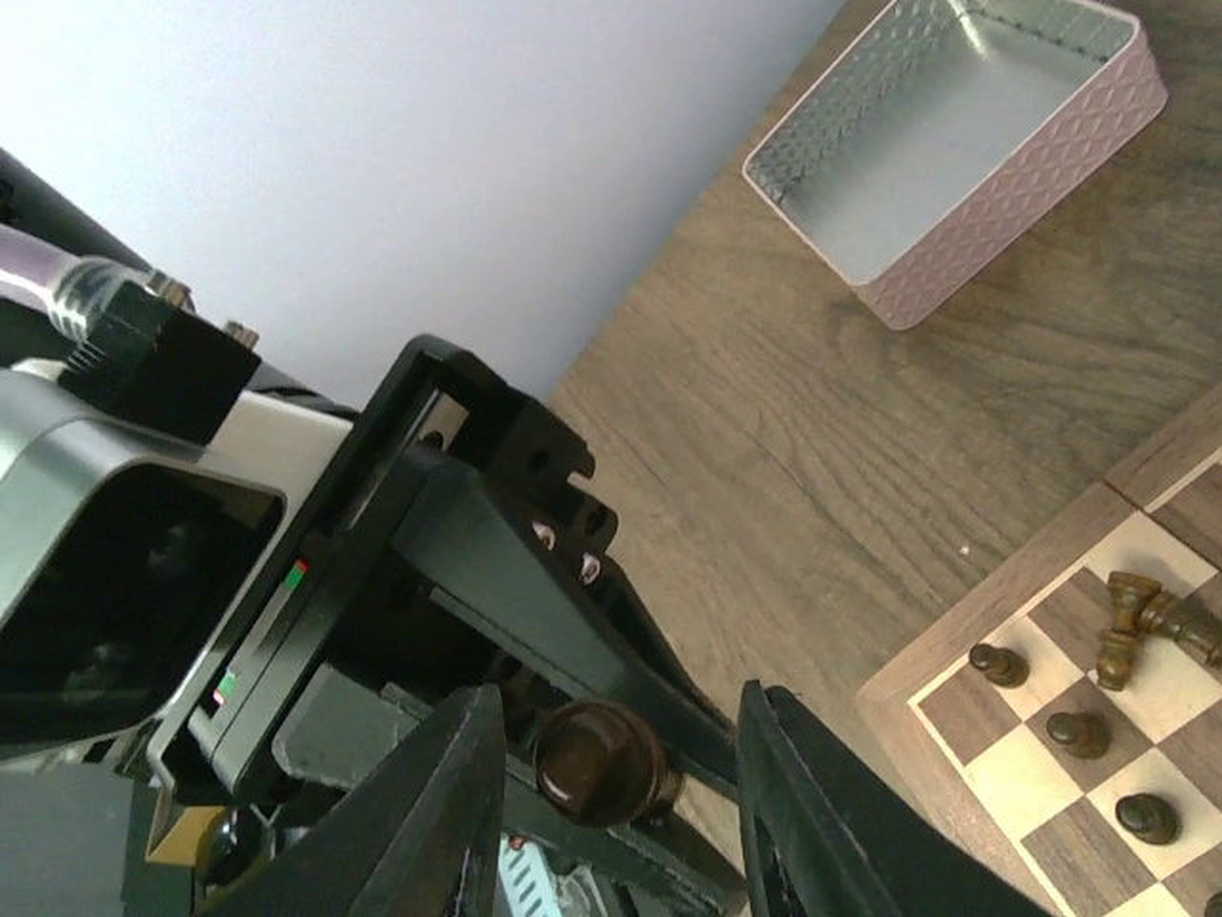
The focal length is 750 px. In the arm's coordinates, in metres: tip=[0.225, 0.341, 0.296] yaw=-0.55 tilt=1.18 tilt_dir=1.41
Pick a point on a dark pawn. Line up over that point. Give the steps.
Dark pawn: pixel (1148, 816)
Spot straight below the gripper: (1133, 875)
Offset right in the picture ~ 0.015 m
Offset up in the picture ~ 0.014 m
Picture right, in the arm's axes = (cos(yaw), sin(yaw)) = (cos(-0.55), sin(-0.55)) = (0.853, -0.523)
Picture up, in the arm's axes = (-sin(yaw), cos(yaw)) = (0.523, 0.853)
Move = offset right * picture right + offset up * picture up = 0.015 * (0.853, -0.523) + 0.014 * (0.523, 0.853) = (0.020, 0.004) m
New position = tip + move = (0.225, 0.341) + (0.020, 0.004) = (0.245, 0.345) m
Length of the move = sqrt(0.020**2 + 0.004**2) = 0.02040 m
Lined up before moving (within 0.02 m)? 0.02040 >= 0.02, so no
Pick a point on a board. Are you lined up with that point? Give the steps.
Board: pixel (1028, 807)
Spot straight below the gripper: (1133, 875)
Offset right in the picture ~ -0.027 m
Offset up in the picture ~ 0.023 m
Picture right, in the arm's axes = (cos(yaw), sin(yaw)) = (cos(-0.55), sin(-0.55)) = (0.853, -0.523)
Picture up, in the arm's axes = (-sin(yaw), cos(yaw)) = (0.523, 0.853)
Move = offset right * picture right + offset up * picture up = -0.027 * (0.853, -0.523) + 0.023 * (0.523, 0.853) = (-0.011, 0.034) m
New position = tip + move = (0.225, 0.341) + (-0.011, 0.034) = (0.214, 0.375) m
Length of the move = sqrt((-0.011)**2 + 0.034**2) = 0.036 m
Lined up (within 0.02 m)? 0.036 >= 0.02, so no
